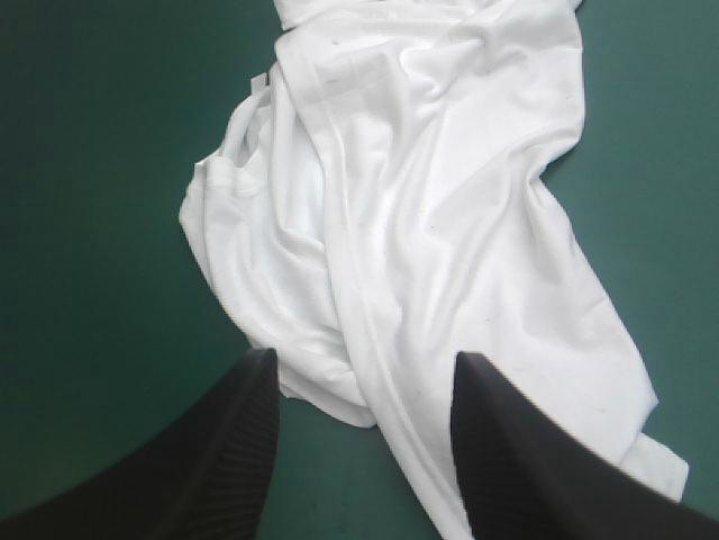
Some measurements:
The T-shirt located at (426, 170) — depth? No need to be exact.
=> 42 cm
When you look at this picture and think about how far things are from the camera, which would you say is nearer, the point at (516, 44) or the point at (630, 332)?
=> The point at (630, 332)
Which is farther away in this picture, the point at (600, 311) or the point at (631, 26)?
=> The point at (631, 26)
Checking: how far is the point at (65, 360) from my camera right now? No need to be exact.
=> 40 cm
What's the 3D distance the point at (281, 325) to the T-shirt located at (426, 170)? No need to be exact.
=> 16 cm
